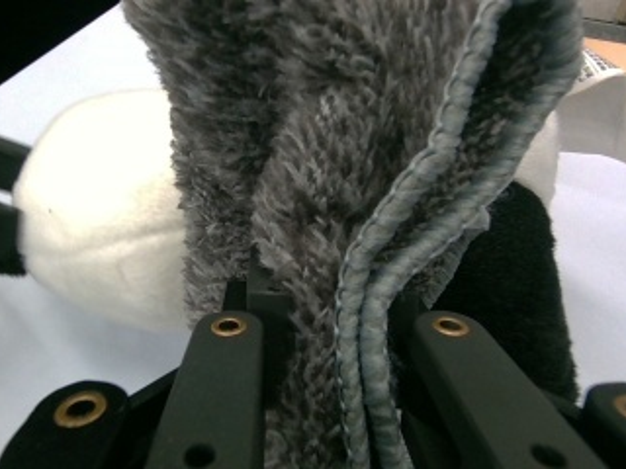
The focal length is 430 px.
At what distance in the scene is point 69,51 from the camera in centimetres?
45.5

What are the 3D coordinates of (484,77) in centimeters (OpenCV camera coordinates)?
(2.8, -2.6, 7.3)

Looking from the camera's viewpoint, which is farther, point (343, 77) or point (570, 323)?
point (570, 323)

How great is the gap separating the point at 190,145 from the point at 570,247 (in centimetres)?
20.7

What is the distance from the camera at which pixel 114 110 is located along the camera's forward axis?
17.0cm

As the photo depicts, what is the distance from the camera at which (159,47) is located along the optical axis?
8.2 centimetres

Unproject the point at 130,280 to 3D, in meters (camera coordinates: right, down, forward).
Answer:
(-0.069, 0.017, 0.154)

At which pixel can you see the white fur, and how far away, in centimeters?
(100,225), 15.0 centimeters

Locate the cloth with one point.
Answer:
[325, 147]

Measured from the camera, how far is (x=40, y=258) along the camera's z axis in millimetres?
159

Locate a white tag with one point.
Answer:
[595, 112]

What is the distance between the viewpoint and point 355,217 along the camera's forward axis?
80 millimetres

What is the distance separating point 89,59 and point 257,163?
45.2 centimetres

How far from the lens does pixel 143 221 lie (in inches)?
5.92

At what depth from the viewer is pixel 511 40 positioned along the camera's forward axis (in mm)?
71

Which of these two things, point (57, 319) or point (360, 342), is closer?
point (360, 342)

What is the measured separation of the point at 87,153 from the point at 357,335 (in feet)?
0.448

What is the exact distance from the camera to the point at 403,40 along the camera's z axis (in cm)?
7.2

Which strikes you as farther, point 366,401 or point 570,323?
point 570,323

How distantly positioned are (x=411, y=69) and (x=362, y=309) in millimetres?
42
